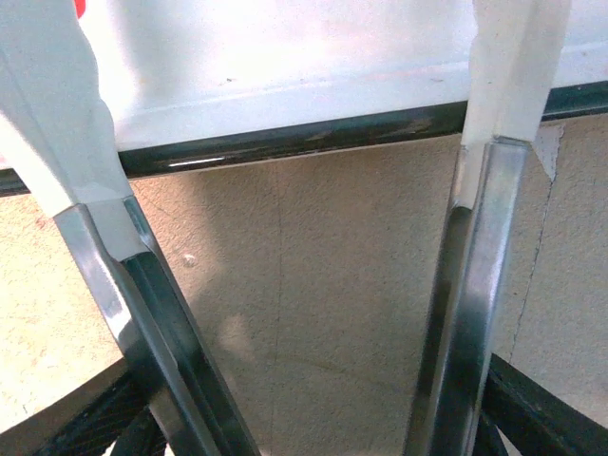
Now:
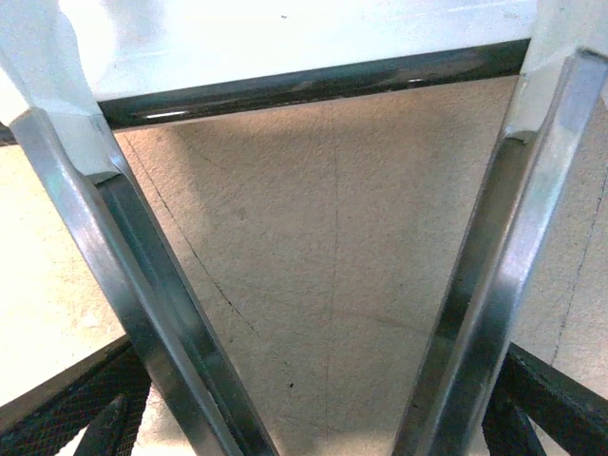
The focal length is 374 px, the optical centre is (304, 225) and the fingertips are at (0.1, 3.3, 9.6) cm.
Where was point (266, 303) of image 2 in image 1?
[215, 346]
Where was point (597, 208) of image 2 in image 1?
[534, 259]
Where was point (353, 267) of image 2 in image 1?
[297, 313]
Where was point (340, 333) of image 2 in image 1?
[284, 378]
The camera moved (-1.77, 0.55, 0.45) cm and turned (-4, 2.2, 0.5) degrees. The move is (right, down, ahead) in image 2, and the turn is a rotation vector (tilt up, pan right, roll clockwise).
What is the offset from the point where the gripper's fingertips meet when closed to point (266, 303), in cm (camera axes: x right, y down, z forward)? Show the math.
In image 1: (215, 346)
Lens distortion: small
With the camera's turn undone = (215, 346) rotated by (4, -2.2, -0.5) degrees = (203, 320)
Parallax in x = 203 − 266 = -63 px
Pixels from centre = 203 − 304 = -101 px
Depth = (focal length × move right − pixels from centre × move ahead) / parallax = (374 × (-1.77) − (-101) × 0.45) / (-63) = (-661.98 − (-45.45)) / (-63) = -616.53 / (-63) = 9.8 cm
Right of the camera = (x − centre x) × depth / focal length = (266 − 304) × 9.8 / 374 = -1.0 cm
Down from the camera = (y − centre y) × depth / focal length = (303 − 225) × 9.8 / 374 = 2.0 cm
From the fingertips = (right, down, depth) − fingertips = (-1.0, 2.0, 9.8) − (0.1, 3.3, 9.6) = (-1.1, -1.3, 0.2) cm
Between the fingers? maybe
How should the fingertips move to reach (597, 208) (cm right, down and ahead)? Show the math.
In image 1: (534, 259)
Lens distortion: small
With the camera's turn undone = (534, 259) rotated by (4, -2.2, -0.5) degrees = (514, 230)
Parallax in x = 514 − 597 = -83 px
Pixels from centre = 514 − 304 = 210 px
Depth = (focal length × move right − pixels from centre × move ahead) / parallax = (374 × (-1.77) − 210 × 0.45) / (-83) = (-661.98 − 94.5) / (-83) = -756.48 / (-83) = 9.1 cm
Right of the camera = (x − centre x) × depth / focal length = (597 − 304) × 9.1 / 374 = 7.1 cm
Down from the camera = (y − centre y) × depth / focal length = (208 − 225) × 9.1 / 374 = -0.4 cm
From the fingertips = (right, down, depth) − fingertips = (7.1, -0.4, 9.1) − (0.1, 3.3, 9.6) = (7.0, -3.7, -0.5) cm
Between the fingers? no
